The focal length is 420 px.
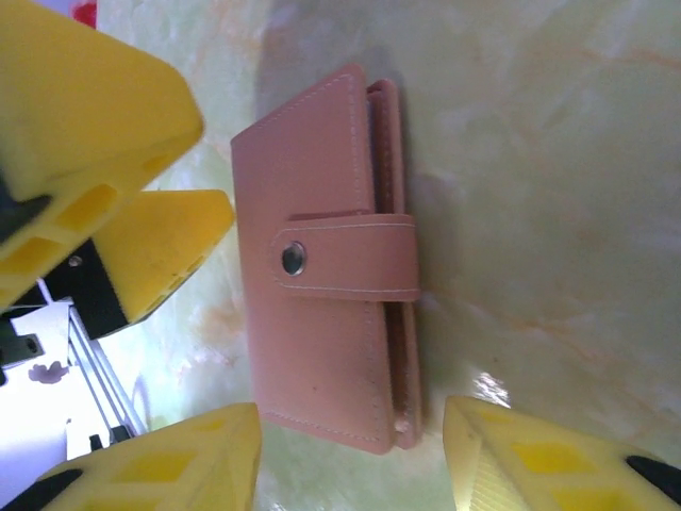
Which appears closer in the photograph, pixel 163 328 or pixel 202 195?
pixel 202 195

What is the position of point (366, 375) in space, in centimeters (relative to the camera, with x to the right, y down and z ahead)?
(0.6, 3.1, 10.7)

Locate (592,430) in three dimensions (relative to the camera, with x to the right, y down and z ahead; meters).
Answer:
(0.052, 0.037, 0.086)

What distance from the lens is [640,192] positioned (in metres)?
0.079

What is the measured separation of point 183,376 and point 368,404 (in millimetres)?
177

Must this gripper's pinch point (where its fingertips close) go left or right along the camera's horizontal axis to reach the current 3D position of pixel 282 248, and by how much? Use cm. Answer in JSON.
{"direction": "left", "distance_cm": 2.0}

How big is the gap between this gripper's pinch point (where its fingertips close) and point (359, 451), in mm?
54

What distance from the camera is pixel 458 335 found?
109 mm

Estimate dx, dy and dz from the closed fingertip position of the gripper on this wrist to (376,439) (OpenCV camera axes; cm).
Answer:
(0.7, 1.1, 1.3)

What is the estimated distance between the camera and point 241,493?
78mm

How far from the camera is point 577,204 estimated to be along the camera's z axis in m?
0.087

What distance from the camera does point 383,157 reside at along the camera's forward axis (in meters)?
0.115

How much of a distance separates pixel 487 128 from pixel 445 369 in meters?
0.064

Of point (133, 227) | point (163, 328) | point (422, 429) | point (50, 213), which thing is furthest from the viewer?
point (163, 328)

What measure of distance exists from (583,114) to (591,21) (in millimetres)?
18

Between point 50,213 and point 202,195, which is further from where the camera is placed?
point 202,195

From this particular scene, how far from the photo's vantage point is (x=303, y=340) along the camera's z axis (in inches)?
4.93

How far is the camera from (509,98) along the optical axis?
0.097m

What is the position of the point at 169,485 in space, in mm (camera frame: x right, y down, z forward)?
(-26, 34, 60)

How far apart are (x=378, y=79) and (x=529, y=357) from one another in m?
0.089

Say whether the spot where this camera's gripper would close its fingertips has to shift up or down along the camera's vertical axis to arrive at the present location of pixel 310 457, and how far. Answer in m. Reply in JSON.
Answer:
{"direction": "down", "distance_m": 0.041}

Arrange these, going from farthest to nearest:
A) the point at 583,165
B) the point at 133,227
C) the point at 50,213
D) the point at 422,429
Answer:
the point at 133,227 → the point at 422,429 → the point at 583,165 → the point at 50,213

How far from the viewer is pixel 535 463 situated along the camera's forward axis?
7.0 centimetres

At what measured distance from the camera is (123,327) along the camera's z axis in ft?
0.532

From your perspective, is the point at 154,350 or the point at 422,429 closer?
the point at 422,429

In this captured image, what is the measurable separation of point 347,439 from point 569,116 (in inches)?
3.80
